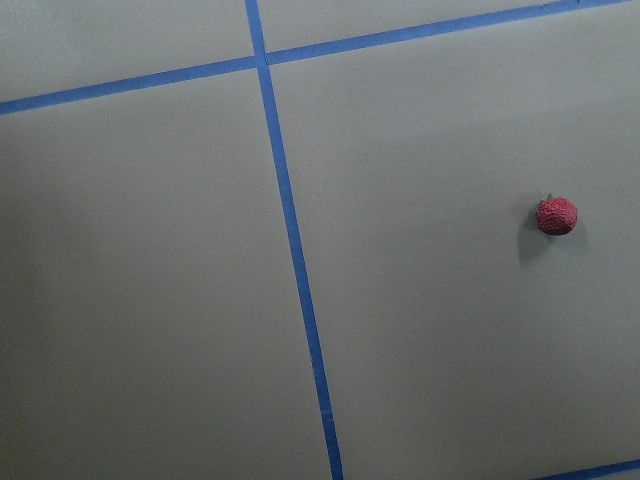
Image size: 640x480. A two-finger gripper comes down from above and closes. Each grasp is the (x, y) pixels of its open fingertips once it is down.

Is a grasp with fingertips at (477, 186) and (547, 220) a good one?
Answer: No

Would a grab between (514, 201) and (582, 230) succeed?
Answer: Yes

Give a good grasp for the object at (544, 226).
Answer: [[547, 248], [549, 185]]

